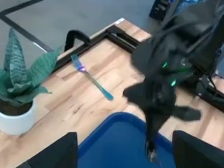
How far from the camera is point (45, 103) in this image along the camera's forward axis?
650 millimetres

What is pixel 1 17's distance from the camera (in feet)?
7.412

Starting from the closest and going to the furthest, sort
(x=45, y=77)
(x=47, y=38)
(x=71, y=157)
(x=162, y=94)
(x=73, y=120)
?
1. (x=71, y=157)
2. (x=162, y=94)
3. (x=45, y=77)
4. (x=73, y=120)
5. (x=47, y=38)

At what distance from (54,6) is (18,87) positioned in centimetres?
238.2

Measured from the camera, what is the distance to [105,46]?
910mm

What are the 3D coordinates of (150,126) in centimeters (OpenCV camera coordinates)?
(8.4, 9.3, 51.0)

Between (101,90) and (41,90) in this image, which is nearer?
(41,90)

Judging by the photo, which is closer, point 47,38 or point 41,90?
point 41,90

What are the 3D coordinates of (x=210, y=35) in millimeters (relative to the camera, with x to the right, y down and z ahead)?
(179, -88, 439)

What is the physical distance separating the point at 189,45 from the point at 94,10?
2.538m

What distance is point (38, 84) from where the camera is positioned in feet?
1.629

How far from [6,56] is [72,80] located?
0.875 feet

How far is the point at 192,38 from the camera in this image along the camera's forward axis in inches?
17.26

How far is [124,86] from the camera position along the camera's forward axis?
790mm

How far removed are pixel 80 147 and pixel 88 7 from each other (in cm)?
250.5

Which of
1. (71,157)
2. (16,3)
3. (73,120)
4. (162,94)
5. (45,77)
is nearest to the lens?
(71,157)

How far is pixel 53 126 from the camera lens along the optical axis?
606 millimetres

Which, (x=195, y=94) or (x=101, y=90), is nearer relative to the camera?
(x=101, y=90)

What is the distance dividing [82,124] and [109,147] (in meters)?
0.099

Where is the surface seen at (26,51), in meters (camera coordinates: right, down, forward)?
(-0.752, -0.280, 2.045)

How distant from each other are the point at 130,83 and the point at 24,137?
0.399 m

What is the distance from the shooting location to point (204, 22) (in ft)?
1.443

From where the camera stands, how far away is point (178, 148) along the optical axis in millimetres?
98
